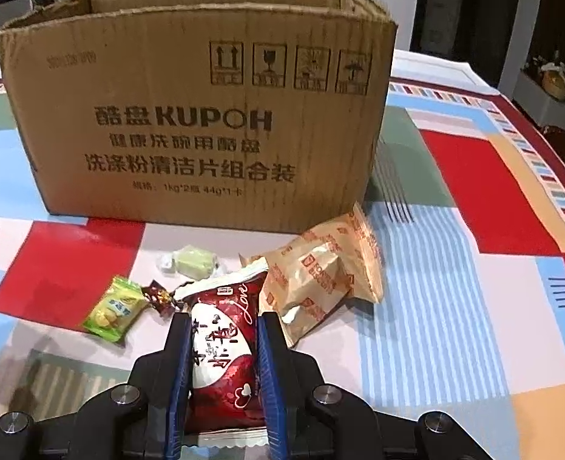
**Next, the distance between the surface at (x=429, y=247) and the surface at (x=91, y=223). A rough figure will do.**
25 cm

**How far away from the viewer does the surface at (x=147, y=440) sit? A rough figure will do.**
6 cm

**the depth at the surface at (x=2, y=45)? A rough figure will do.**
15 cm

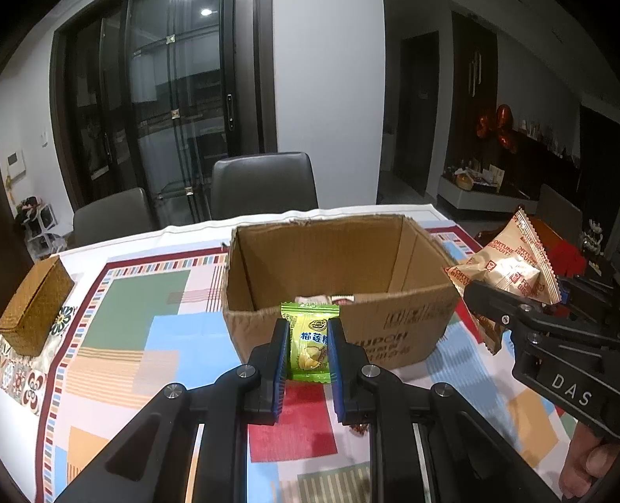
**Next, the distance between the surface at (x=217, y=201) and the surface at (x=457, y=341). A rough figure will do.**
83 cm

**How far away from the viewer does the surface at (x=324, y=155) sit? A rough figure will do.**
127 cm

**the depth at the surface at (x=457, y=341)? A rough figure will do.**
31 cm

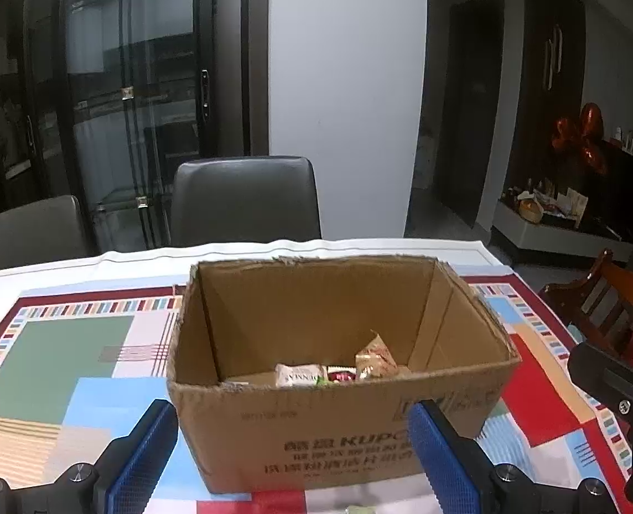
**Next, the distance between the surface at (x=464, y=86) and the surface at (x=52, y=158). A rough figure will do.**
321 cm

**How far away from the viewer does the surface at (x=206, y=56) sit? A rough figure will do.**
113 cm

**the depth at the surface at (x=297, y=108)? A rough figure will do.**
120 cm

